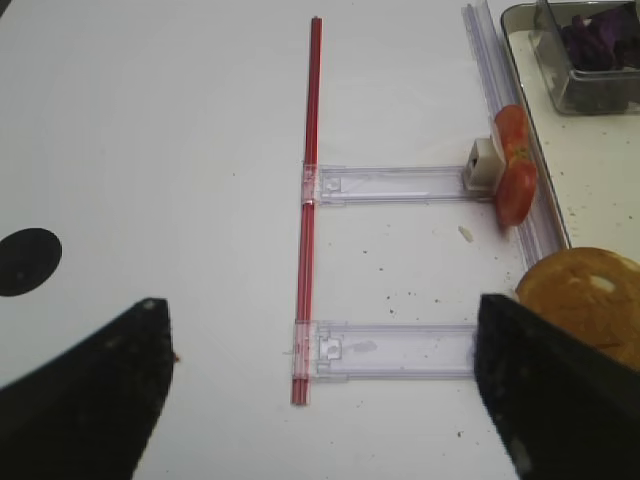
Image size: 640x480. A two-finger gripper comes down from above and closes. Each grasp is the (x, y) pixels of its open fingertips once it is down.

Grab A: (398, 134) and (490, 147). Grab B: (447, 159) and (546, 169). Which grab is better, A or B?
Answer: B

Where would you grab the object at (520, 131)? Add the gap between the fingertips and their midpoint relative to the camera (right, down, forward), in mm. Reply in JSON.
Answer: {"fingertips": [[460, 171], [538, 173]], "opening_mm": 57, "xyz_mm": [135, -34, 374]}

